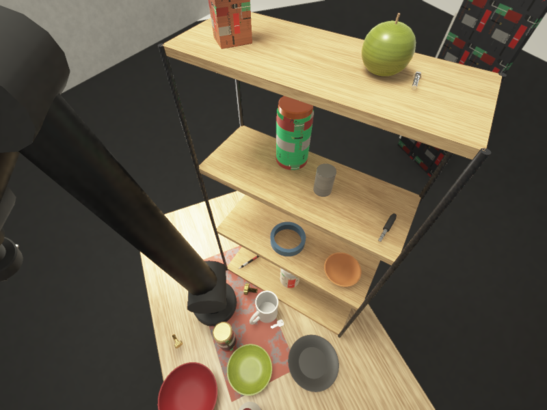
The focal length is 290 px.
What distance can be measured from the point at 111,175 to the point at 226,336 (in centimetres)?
53.4

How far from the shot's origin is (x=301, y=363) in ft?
2.766

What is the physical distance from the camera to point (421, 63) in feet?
1.271

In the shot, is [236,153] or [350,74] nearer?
[350,74]

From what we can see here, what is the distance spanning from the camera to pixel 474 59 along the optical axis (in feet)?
5.749

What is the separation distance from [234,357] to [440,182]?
2.182m

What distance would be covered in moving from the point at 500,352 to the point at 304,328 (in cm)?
139.2

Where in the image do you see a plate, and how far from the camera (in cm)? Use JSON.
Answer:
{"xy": [313, 363], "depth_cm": 84.3}

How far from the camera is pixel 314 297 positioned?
3.118 feet

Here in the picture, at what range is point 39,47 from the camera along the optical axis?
1.035 feet

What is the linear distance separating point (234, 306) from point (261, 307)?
0.088m

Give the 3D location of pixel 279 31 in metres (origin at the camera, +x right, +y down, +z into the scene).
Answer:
(0.009, -0.269, 0.445)

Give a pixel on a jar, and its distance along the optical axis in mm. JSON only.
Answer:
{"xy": [293, 132], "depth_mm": 525}

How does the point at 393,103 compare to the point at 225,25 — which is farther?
the point at 225,25

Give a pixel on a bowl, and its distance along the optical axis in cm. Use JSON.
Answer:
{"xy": [249, 370], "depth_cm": 83.2}

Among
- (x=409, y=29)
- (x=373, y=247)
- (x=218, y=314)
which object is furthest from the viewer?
(x=218, y=314)

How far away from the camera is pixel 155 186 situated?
228.1 cm

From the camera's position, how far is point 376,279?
1829 mm

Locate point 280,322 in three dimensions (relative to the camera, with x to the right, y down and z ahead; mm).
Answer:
(23, 372, 912)

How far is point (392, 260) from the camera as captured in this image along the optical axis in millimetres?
485
